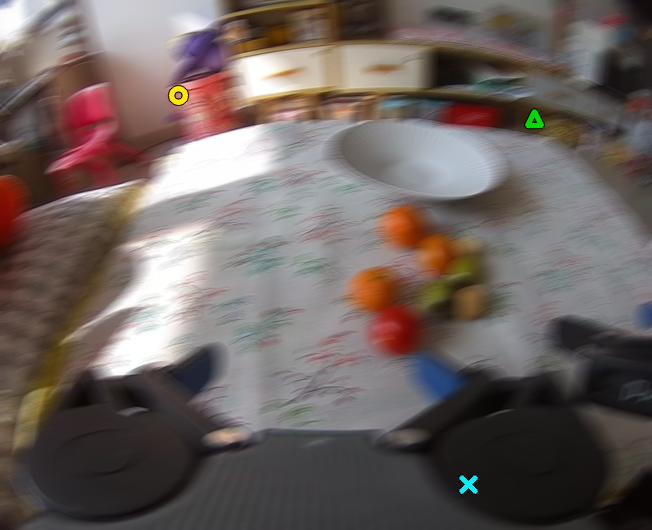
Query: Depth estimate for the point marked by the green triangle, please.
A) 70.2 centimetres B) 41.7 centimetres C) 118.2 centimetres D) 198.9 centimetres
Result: C
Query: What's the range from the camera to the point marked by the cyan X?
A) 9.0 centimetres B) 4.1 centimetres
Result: B
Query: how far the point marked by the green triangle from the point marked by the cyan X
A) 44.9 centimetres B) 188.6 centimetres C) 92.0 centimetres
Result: B
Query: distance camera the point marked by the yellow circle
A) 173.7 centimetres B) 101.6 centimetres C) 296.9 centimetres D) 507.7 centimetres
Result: B
